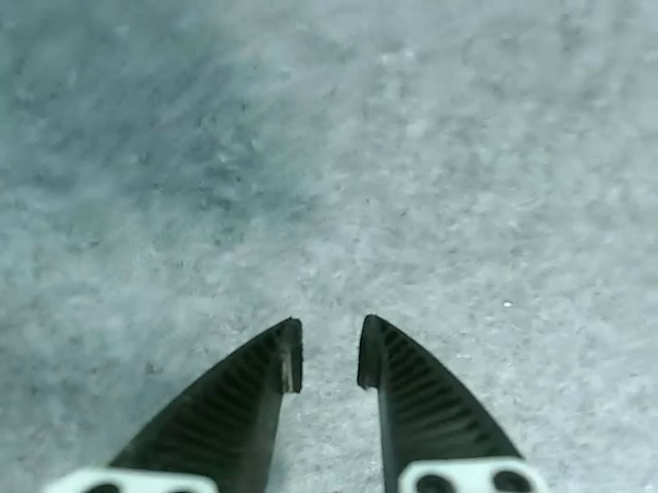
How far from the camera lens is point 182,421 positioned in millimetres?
88

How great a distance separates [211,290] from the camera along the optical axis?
160mm

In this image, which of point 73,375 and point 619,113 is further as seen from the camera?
point 73,375

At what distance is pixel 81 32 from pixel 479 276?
0.479ft

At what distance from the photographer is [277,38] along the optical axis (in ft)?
0.446

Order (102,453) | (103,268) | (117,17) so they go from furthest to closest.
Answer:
(102,453) > (103,268) > (117,17)

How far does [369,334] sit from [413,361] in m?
0.016

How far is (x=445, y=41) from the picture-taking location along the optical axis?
0.138 metres

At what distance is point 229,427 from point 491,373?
0.380ft

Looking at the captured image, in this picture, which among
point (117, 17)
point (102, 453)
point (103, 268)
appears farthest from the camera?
point (102, 453)

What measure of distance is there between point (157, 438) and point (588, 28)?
15.7 centimetres

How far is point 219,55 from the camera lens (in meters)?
0.137

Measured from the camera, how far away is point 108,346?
0.545 ft

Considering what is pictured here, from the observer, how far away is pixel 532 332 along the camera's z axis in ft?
0.554

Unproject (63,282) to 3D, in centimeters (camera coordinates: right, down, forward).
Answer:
(-9.4, 1.2, 15.8)

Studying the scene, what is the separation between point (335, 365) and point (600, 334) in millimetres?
98

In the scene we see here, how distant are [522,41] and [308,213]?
0.083 metres

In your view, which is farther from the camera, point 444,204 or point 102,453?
point 102,453

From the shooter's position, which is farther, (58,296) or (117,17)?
(58,296)

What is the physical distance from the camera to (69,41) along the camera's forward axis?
13.5cm

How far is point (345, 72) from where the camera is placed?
13.9 centimetres

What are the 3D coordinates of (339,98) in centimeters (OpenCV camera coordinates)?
(0.0, -4.5, 14.1)

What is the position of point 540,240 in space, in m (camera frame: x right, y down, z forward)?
(0.068, -0.002, 0.158)
